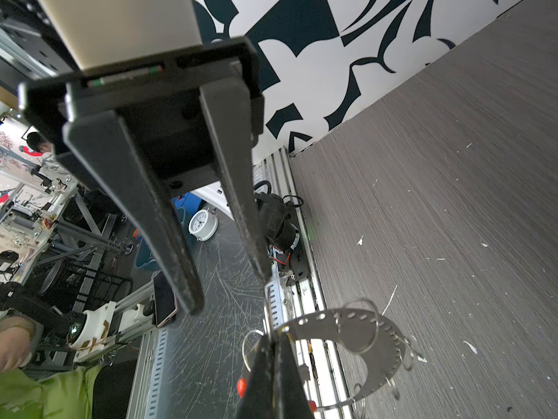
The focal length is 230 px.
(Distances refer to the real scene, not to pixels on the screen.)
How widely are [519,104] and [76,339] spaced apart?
1249mm

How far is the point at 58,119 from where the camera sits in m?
0.10

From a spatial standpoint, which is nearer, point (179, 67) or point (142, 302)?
point (179, 67)

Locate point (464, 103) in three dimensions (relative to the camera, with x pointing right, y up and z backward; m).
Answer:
(0.362, 0.193, -0.470)

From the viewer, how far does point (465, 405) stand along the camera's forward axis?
28.5 cm

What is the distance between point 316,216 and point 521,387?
375mm

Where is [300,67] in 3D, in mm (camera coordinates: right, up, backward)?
(52, 334, -593)

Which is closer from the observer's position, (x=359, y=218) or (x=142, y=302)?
(x=359, y=218)

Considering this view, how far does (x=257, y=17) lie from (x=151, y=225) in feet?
1.88

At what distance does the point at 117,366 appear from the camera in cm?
74.5

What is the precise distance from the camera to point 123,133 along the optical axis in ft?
0.29

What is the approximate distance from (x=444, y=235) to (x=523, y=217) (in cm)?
9.5

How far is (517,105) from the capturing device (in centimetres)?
41.4

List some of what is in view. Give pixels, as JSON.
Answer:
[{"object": "keyring", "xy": [359, 322]}]

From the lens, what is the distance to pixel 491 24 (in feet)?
1.71

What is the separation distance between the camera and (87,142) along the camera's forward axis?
0.09 meters

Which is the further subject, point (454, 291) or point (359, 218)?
point (359, 218)

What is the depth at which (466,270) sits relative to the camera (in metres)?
0.34
